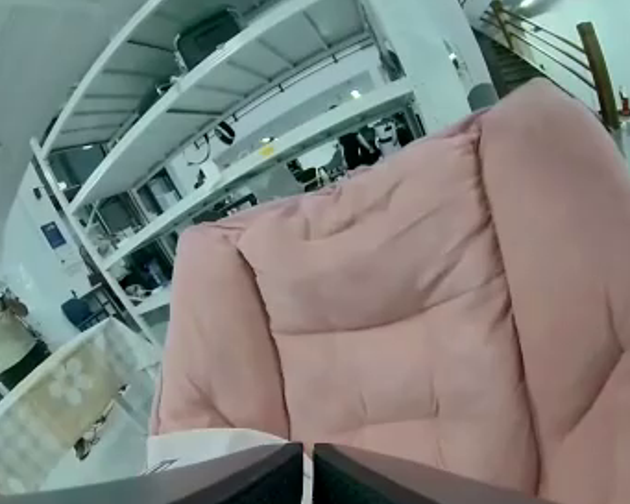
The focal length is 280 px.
The camera is separated from pixel column 547, row 388 by 21.9 cm.
Depth-wise, of pixel column 74, row 288 and pixel column 557, row 379, the nearer is pixel column 557, row 379.
Between pixel column 507, row 298 and pixel column 259, row 344, the one that lies farther from the camera is pixel column 259, row 344.
Checking pixel column 453, row 381 against pixel column 307, row 331, the one with less depth is pixel column 453, row 381.
